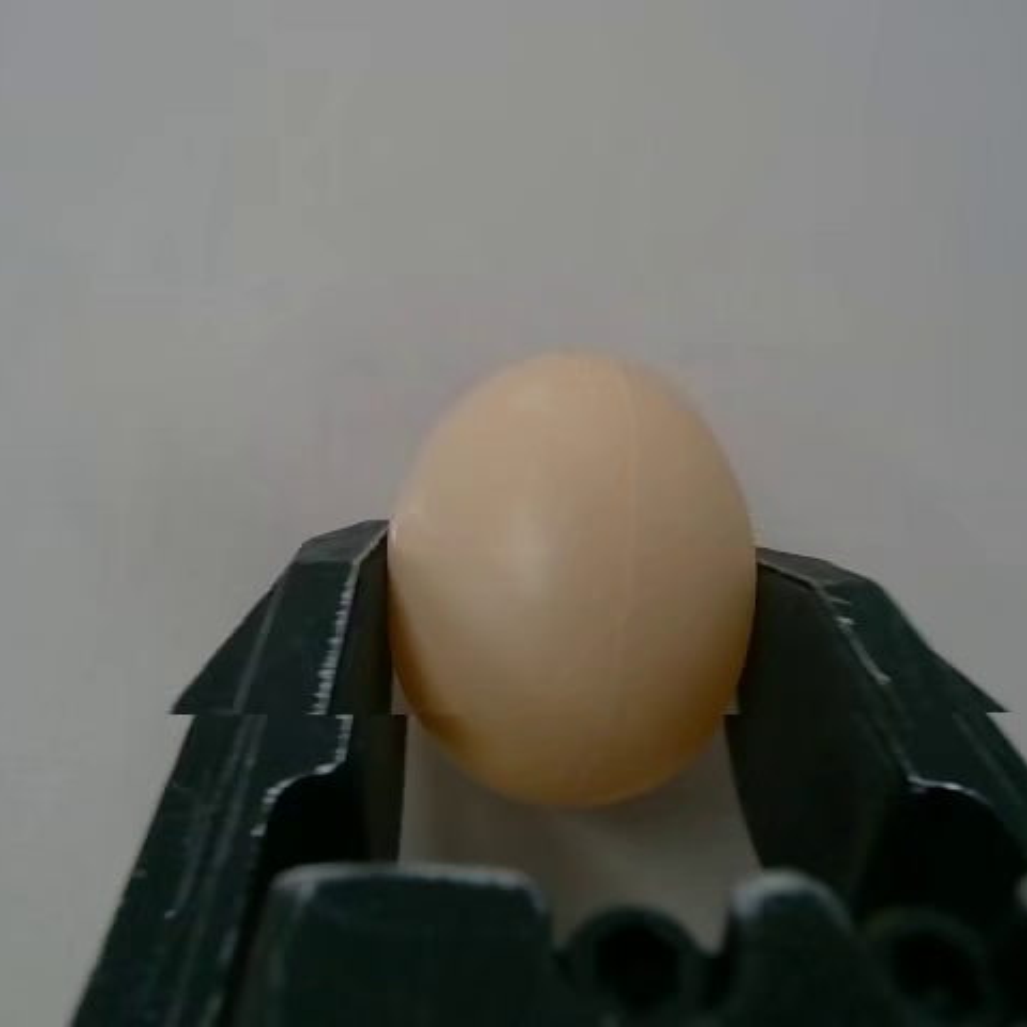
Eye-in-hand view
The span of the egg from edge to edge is 3.6 centimetres.
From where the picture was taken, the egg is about 7.9 centimetres away.
